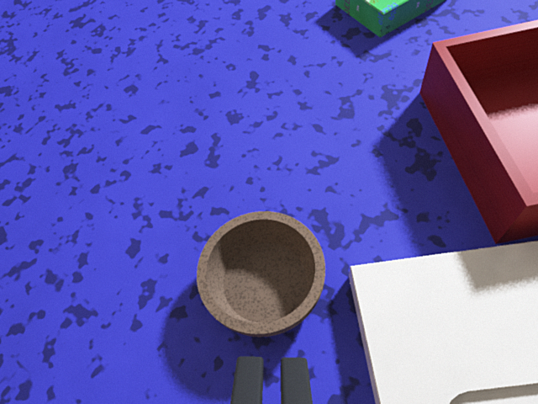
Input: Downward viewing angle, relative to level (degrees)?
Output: ~59°
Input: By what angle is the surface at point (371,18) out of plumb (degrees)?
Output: ~0°
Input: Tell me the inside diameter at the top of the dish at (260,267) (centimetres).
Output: ~5 cm
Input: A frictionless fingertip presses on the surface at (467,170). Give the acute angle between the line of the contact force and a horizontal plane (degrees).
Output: ~0°
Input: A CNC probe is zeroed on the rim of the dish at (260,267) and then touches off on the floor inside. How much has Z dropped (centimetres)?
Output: ~2 cm
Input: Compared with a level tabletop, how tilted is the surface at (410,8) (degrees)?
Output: ~90°
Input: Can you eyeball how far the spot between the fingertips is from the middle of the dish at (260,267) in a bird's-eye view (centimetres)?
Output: ~6 cm
